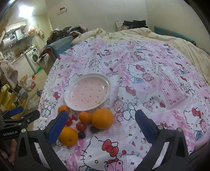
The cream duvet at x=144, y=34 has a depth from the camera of 927 mm.
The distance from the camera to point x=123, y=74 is 349 mm.
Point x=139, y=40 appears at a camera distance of 763 mm.
